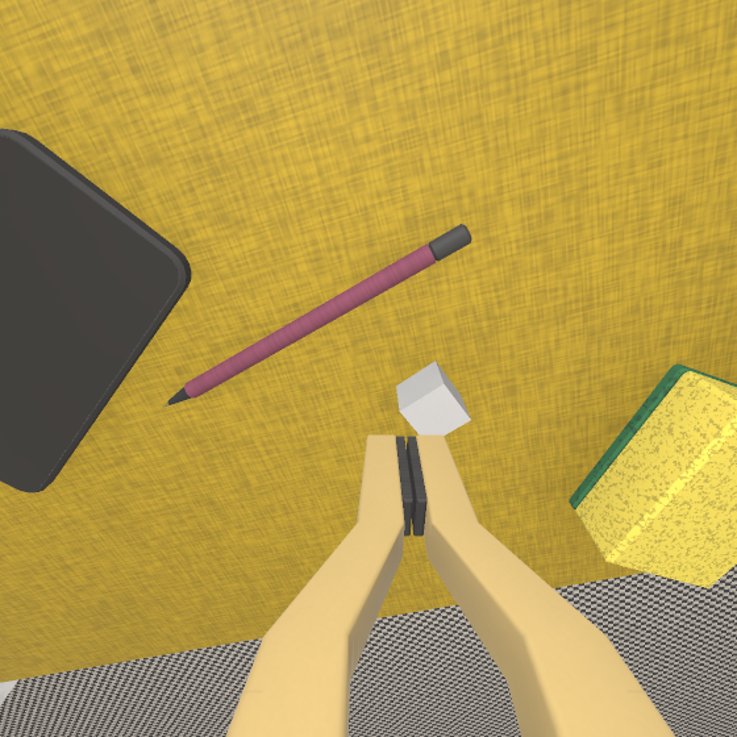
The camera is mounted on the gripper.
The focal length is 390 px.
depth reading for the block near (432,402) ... 0.151 metres.
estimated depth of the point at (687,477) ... 0.147 metres.
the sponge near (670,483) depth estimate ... 0.152 metres.
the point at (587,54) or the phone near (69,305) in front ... The point at (587,54).
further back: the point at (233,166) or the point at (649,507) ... The point at (649,507).
